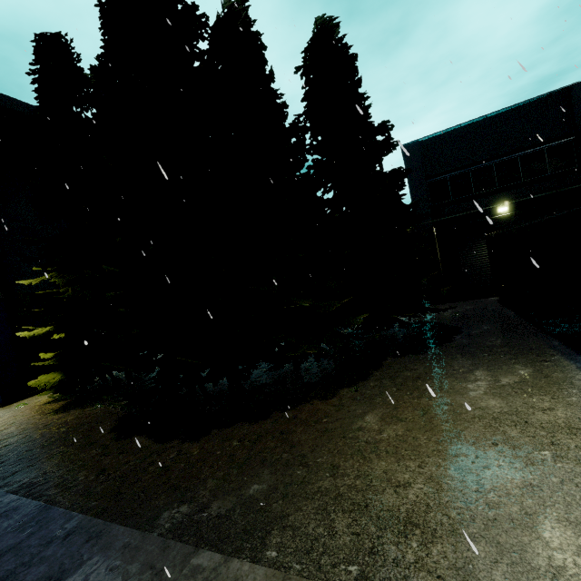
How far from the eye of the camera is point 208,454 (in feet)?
19.8

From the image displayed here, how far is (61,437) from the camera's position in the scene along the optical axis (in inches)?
338

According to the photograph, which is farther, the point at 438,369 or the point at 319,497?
the point at 438,369

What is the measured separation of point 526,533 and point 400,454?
1845 millimetres

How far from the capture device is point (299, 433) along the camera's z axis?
6.15 metres

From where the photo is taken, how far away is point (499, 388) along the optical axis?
20.8ft

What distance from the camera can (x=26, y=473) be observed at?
677 centimetres

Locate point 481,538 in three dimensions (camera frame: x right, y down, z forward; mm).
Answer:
(2103, 2733, 3197)

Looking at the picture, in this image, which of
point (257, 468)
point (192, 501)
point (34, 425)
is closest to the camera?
point (192, 501)

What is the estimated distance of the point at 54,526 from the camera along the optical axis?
4.52 meters

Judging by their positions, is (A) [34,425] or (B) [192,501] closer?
(B) [192,501]

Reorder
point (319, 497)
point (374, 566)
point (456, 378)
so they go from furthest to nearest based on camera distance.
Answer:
point (456, 378) → point (319, 497) → point (374, 566)

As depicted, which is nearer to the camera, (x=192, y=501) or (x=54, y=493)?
(x=192, y=501)

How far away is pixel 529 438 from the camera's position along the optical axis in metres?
4.63

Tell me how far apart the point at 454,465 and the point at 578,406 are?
2.87 metres

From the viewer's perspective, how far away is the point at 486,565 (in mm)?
2928

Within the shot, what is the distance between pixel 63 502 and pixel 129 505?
5.13 feet

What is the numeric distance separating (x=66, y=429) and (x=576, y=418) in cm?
1273

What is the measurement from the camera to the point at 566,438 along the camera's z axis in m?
4.47

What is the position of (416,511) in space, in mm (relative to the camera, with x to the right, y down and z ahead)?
(1603, 2818, 3703)

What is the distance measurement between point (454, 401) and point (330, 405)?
272cm

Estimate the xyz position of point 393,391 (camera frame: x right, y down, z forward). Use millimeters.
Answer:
(2567, 2522, 7238)

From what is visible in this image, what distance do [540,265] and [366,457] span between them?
822cm
